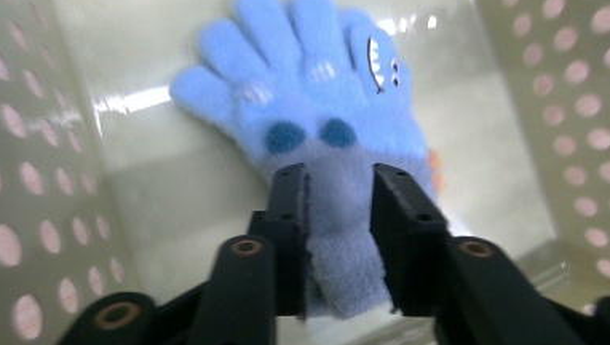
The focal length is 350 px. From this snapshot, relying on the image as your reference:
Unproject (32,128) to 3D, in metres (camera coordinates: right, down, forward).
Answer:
(-0.075, -0.012, 0.096)

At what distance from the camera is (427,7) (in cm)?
17.8

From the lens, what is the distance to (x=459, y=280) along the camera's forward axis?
62mm

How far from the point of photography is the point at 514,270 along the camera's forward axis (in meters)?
0.062

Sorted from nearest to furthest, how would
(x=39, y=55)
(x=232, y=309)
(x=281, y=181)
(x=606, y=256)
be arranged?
1. (x=232, y=309)
2. (x=281, y=181)
3. (x=39, y=55)
4. (x=606, y=256)

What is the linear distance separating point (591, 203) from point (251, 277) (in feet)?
0.541

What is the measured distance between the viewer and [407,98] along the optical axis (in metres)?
0.148

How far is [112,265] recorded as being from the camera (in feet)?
0.386

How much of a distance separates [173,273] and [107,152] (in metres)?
0.055

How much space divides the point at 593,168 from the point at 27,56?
21.6 centimetres

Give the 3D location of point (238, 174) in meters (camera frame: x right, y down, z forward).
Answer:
(-0.029, 0.001, 0.151)

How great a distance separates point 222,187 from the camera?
149 mm

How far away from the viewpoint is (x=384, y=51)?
0.484 ft

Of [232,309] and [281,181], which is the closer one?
[232,309]

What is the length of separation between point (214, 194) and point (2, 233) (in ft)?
0.263

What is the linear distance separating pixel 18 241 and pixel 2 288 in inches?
0.45

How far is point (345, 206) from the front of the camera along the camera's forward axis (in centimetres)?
11.9

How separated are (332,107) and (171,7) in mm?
85

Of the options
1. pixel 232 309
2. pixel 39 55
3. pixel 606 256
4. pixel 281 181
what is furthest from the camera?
pixel 606 256

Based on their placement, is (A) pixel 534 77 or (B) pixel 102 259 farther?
(A) pixel 534 77

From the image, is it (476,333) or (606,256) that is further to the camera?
(606,256)

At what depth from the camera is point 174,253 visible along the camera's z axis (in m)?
0.142

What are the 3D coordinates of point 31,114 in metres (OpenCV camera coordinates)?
(-0.077, -0.016, 0.098)
